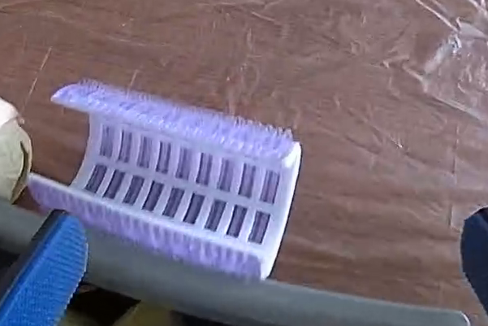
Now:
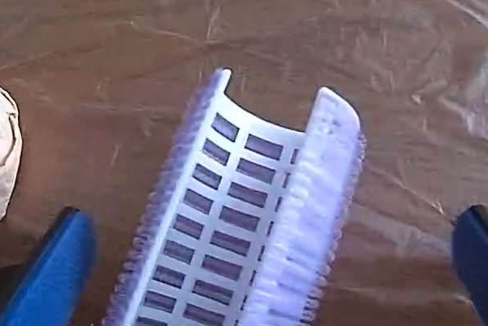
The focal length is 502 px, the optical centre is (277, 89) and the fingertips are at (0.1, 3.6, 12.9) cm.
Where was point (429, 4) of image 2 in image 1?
[400, 0]
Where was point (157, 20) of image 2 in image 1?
out of view
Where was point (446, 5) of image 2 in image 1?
[414, 3]
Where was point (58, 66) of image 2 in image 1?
[86, 4]
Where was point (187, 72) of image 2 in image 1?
[202, 23]
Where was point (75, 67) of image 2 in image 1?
[102, 8]
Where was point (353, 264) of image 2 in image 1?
[328, 178]
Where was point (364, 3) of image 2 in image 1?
out of view
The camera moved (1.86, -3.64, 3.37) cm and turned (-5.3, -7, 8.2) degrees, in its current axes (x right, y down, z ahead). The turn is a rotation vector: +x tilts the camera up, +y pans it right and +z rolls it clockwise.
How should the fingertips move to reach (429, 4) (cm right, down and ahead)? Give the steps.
In image 1: (400, 0)
Lens distortion: small
Corrected for the turn = (400, 0) rotated by (5.3, 7, -8.2) degrees = (452, -75)
Parallax in y = -75 - 4 = -79 px
Pixels from centre = -75 - 89 = -164 px
Depth = (focal length × move down - pixels from centre × move ahead) / parallax = (502 × (-3.64) - (-164) × 3.37) / (-79) = (-1827.28 - (-552.68)) / (-79) = -1274.6 / (-79) = 16.1 cm
Right of the camera ≈ 5.1 cm
Down from the camera ≈ -2.9 cm
Offset = (right, down, depth) - fingertips = (5.1, -2.9, 16.1) - (0.1, 3.6, 12.9) = (5.0, -6.5, 3.2) cm
If I closed now, would that point be between the fingertips? no
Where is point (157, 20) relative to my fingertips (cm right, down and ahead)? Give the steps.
In image 1: out of view, so can't triangulate
Depth by eye ≈ 17.7 cm
Right of the camera = (x - centre x) × depth / focal length = (157 - 277) × 17.7 / 502 = -4.2 cm
Down from the camera = (y - centre y) × depth / focal length = (20 - 89) × 17.7 / 502 = -2.4 cm
Offset = (right, down, depth) - fingertips = (-4.2, -2.4, 17.7) - (0.1, 3.6, 12.9) = (-4.3, -6.0, 4.8) cm
If I closed now, would that point be between the fingertips? no
